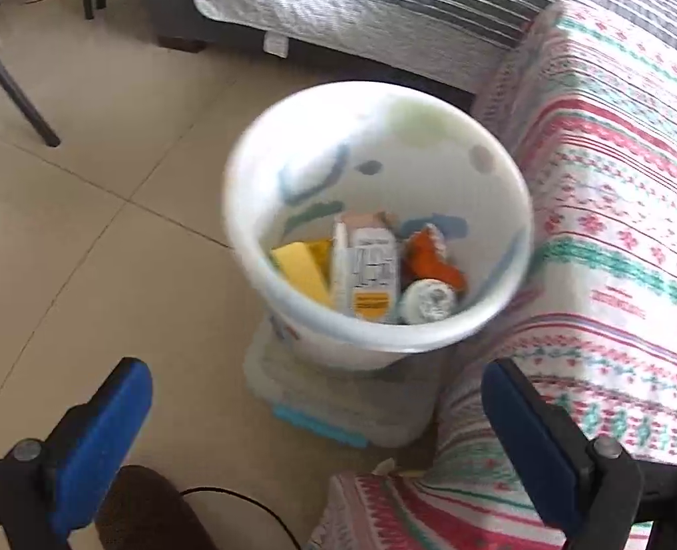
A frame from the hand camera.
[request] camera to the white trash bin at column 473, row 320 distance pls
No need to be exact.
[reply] The camera is 20 cm from the white trash bin at column 473, row 320.
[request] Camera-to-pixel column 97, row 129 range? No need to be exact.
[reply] 66 cm.
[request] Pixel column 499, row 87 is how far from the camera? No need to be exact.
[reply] Around 48 cm.
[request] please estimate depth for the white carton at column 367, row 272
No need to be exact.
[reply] Somewhere near 31 cm.
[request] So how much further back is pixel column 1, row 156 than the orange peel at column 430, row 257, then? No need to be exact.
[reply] Around 31 cm, I think.
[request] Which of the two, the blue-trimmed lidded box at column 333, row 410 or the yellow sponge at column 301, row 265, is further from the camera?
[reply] The blue-trimmed lidded box, it's more distant.
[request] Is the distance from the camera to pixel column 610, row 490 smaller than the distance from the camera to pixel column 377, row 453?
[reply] Yes.
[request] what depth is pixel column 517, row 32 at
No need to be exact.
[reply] Its depth is about 44 cm.
